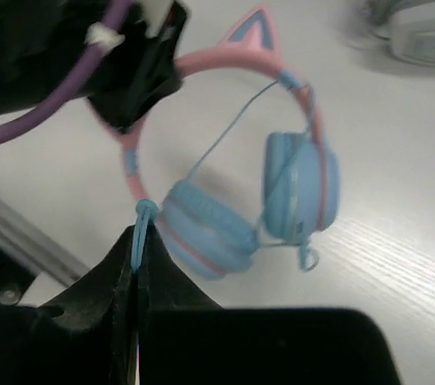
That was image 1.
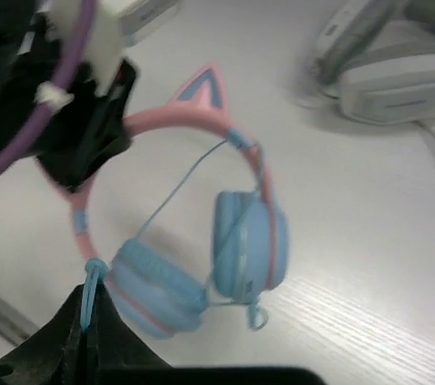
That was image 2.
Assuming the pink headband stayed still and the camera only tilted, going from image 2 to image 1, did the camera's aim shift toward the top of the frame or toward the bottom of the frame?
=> toward the bottom of the frame
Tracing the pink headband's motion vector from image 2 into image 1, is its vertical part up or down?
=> up
